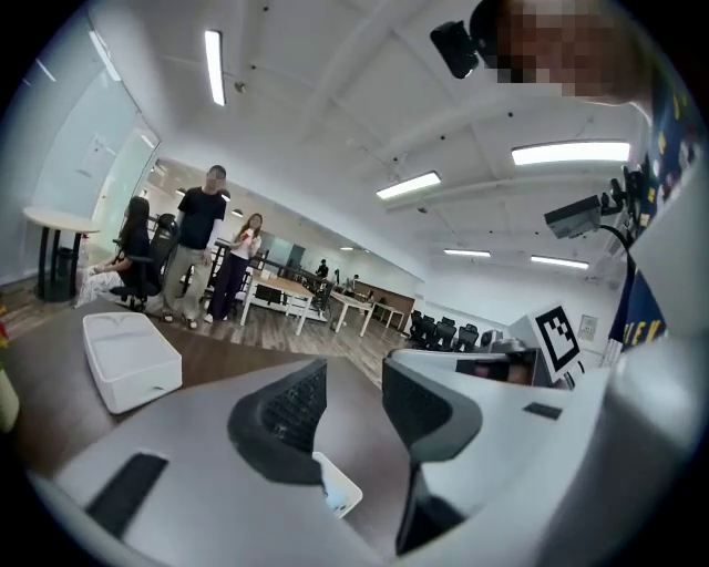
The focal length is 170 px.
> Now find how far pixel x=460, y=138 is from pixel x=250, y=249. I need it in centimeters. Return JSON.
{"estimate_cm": 341}
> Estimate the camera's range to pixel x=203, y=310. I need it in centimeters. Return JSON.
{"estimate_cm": 190}
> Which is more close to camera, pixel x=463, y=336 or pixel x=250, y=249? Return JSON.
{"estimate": "pixel x=250, y=249"}
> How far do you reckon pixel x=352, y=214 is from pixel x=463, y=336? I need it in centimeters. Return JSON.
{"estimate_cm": 393}
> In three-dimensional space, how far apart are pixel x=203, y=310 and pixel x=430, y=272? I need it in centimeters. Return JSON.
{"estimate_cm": 626}
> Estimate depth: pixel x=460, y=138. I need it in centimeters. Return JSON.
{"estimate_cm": 177}
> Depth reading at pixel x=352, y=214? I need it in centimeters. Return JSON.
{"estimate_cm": 396}
